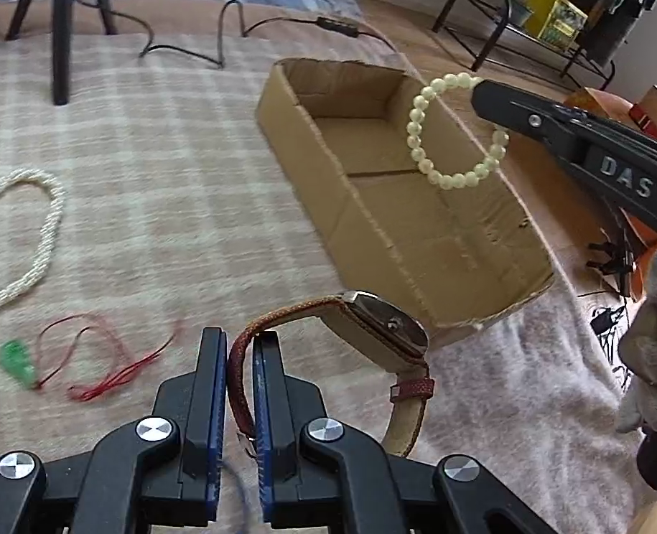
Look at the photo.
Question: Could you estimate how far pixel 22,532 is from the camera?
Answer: Around 0.044 m

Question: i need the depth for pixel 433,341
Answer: Around 0.262 m

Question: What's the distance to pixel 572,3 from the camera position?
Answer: Around 1.863 m

